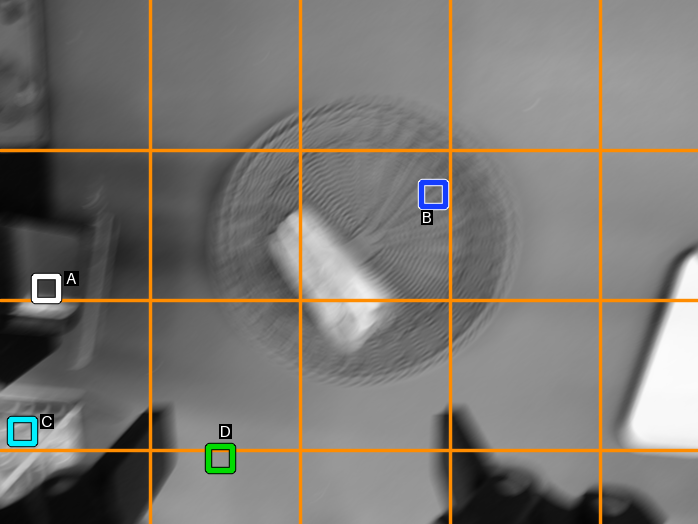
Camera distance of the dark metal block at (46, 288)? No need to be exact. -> About 444 mm
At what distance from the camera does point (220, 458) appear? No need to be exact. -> About 600 mm
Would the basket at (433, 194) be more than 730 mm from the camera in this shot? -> No
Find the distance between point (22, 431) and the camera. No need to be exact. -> About 546 mm
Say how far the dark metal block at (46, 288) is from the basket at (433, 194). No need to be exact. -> About 398 mm
